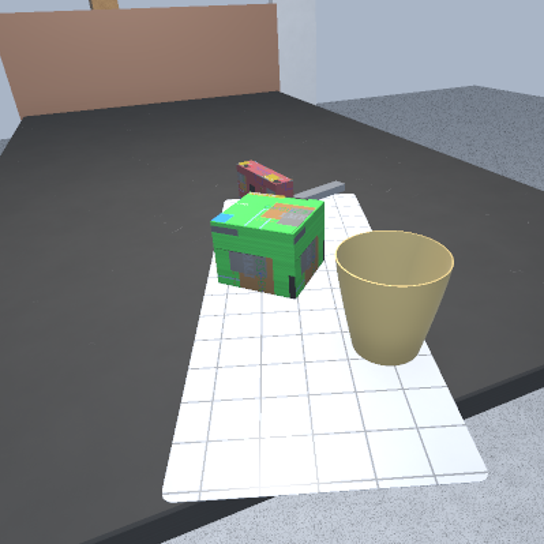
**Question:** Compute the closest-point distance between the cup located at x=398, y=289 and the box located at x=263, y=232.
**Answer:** 2.5 inches

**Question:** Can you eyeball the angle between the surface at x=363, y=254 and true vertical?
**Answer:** 9°

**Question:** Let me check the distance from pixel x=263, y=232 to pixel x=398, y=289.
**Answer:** 6.7 inches

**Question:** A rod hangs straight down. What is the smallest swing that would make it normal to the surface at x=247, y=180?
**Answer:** 90°

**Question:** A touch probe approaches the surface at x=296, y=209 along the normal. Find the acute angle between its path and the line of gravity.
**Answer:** 0°

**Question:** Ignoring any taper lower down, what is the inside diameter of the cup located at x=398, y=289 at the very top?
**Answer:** 3.6 inches

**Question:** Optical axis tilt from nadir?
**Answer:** 59°

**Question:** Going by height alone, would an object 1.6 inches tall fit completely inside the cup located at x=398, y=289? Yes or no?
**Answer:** yes

